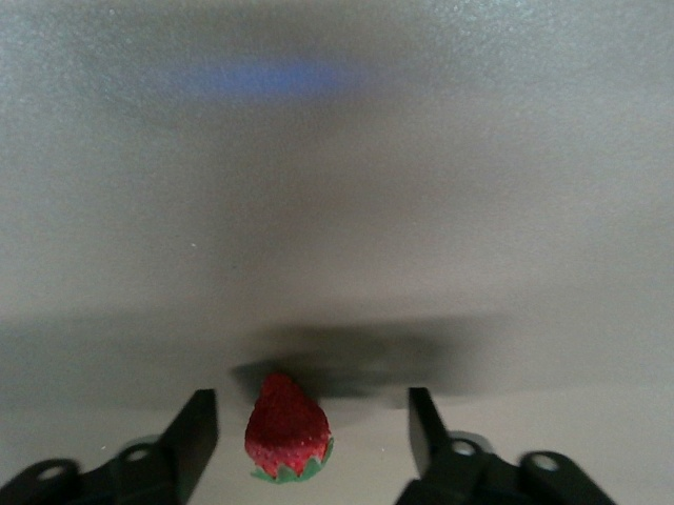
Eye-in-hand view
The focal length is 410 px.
> Is the strawberry seen at (x=289, y=442) small enough across to fit a 10 millimeters opening? Return a boolean.
false
> Give me the range from the camera to the strawberry seen at (x=289, y=442). I need it in mm. Number only.
141
